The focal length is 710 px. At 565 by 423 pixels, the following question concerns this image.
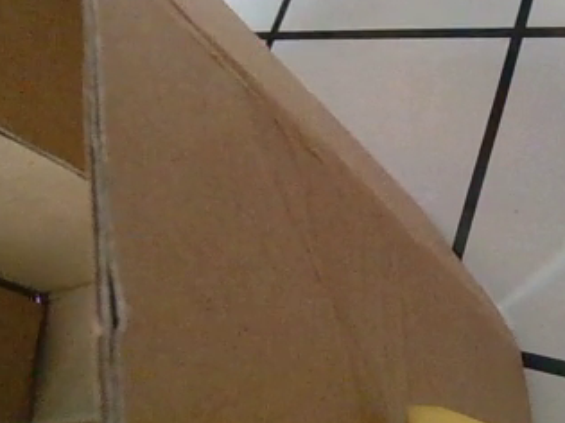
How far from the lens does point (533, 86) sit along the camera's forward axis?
0.673 feet

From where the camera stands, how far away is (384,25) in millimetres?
247

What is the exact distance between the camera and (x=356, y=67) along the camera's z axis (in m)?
0.246

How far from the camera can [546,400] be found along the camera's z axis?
168 millimetres

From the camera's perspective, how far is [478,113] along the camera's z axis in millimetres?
212

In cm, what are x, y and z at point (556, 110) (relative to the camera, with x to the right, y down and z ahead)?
(8.0, -2.9, 19.8)

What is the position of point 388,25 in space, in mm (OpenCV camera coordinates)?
(37, -66, 246)

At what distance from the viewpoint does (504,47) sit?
8.52 inches

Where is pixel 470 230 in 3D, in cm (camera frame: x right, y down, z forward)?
(5.3, 0.5, 19.7)

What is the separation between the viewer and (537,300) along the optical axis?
179mm

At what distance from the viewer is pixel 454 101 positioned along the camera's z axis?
0.218 m

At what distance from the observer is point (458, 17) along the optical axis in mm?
231

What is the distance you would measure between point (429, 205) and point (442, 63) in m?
0.051
